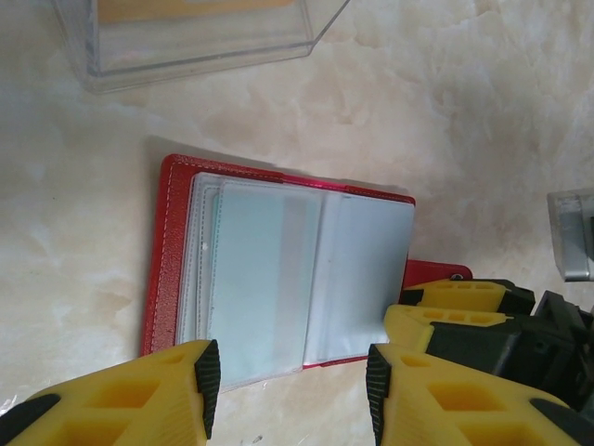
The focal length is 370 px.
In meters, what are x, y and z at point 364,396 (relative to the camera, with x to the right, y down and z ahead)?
(0.048, 0.112, 0.238)

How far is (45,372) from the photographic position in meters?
0.134

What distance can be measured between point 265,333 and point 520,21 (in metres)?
0.314

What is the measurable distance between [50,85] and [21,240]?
0.054m

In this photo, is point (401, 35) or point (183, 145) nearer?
point (183, 145)

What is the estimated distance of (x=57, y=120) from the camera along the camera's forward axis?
127mm

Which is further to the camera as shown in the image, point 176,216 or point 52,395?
point 176,216

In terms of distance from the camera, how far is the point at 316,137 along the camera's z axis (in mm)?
191

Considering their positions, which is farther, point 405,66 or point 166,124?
point 405,66

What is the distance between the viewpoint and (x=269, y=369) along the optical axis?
0.178 m

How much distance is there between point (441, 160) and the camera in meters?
0.254

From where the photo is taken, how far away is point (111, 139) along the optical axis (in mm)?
137

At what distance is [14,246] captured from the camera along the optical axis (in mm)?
124

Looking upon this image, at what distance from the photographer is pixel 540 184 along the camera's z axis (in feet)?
1.136

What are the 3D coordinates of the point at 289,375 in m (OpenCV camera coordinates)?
(-0.001, 0.082, 0.200)

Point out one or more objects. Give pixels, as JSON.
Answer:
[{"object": "clear case", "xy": [196, 42]}]

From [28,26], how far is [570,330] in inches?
10.12

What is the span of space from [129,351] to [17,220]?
0.216 feet
